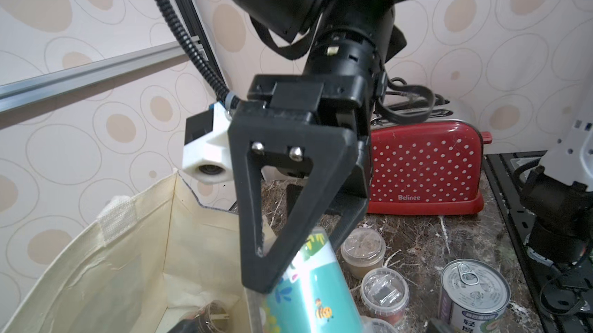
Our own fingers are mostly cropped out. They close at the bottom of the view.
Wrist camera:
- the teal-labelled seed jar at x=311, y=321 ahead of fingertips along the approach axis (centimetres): 1.1
